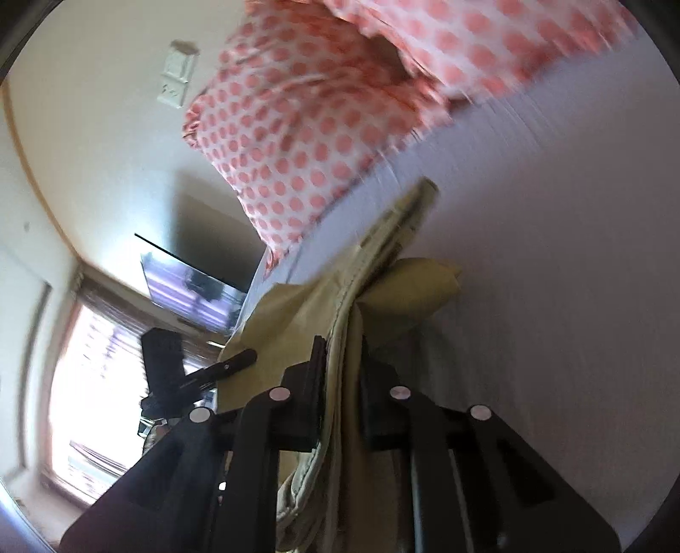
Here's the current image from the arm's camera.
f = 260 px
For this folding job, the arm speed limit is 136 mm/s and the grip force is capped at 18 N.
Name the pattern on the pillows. Pink polka dots
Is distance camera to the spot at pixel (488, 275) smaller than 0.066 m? no
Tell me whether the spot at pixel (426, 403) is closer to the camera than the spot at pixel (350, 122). yes
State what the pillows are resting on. The pillows are resting on a bed.
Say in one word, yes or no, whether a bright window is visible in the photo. Yes
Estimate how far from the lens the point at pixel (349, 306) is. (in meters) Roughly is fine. 0.12
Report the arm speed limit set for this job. The arm speed limit is 136 mm/s.
